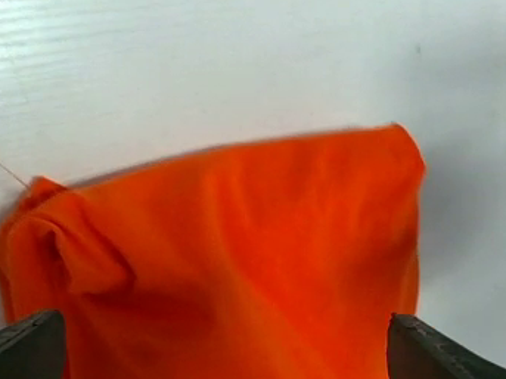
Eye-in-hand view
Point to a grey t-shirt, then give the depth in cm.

not in frame

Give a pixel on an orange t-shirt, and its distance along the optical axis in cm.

(226,329), 23.9 cm

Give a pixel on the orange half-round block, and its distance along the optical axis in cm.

not in view

